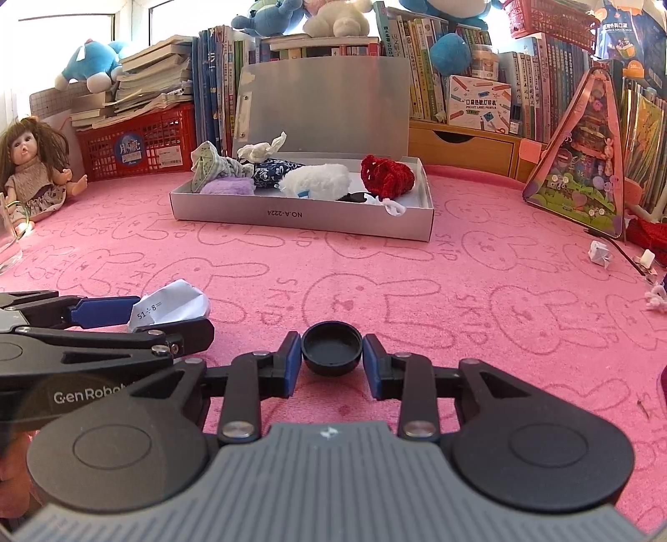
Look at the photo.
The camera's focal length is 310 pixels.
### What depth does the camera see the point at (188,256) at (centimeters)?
27.6 centimeters

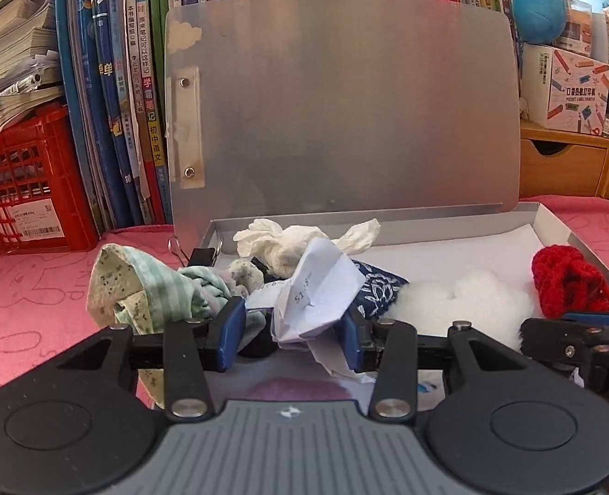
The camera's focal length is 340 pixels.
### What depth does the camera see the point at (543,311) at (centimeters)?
18.5 centimeters

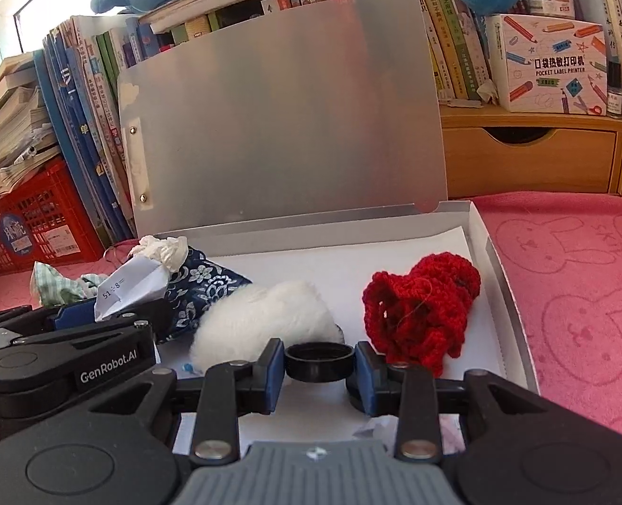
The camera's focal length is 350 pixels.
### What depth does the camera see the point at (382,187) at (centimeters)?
28.9 centimeters

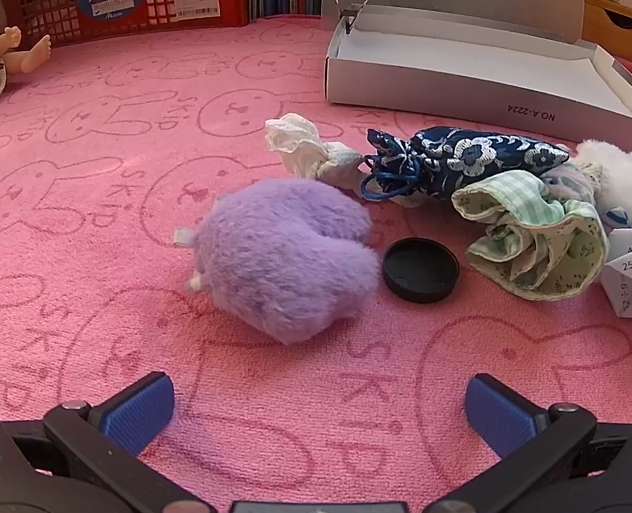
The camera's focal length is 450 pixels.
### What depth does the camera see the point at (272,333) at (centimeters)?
15.7 centimeters

